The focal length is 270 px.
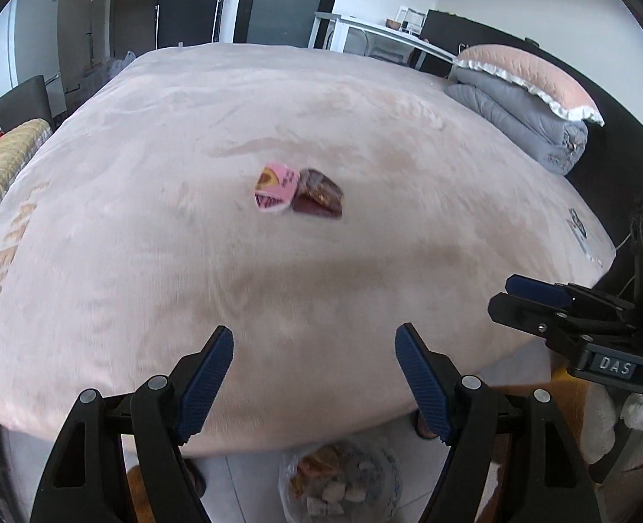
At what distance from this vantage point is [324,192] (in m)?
0.28

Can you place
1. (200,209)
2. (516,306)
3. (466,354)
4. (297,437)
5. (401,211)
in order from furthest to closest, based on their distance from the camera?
(401,211)
(200,209)
(466,354)
(297,437)
(516,306)

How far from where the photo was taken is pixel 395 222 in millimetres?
310

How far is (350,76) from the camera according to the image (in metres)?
0.68

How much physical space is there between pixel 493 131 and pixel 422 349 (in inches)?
41.87

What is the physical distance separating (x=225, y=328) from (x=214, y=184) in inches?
8.91

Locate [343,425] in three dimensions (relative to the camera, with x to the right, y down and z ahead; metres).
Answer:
(0.016, 0.117, 0.166)

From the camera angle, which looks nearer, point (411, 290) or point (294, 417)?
point (294, 417)

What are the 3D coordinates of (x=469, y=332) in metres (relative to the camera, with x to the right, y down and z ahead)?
(0.150, 0.072, 0.235)

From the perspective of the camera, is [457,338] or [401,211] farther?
[401,211]

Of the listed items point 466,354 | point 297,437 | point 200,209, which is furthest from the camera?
point 200,209

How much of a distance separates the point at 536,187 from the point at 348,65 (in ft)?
2.63

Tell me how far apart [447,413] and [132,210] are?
31.4 cm

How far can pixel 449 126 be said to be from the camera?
0.61 metres

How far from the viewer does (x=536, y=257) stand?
0.36 meters

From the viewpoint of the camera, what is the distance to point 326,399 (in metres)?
0.17

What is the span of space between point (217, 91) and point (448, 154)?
511mm

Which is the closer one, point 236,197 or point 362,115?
point 236,197

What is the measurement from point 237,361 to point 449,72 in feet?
7.34

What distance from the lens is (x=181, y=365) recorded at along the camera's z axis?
3.23 inches

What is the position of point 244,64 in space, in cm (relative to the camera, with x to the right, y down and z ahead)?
(-22.3, -58.1, 60.8)

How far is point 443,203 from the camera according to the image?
1.201 ft

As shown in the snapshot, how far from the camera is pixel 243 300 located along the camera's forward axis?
0.21 m
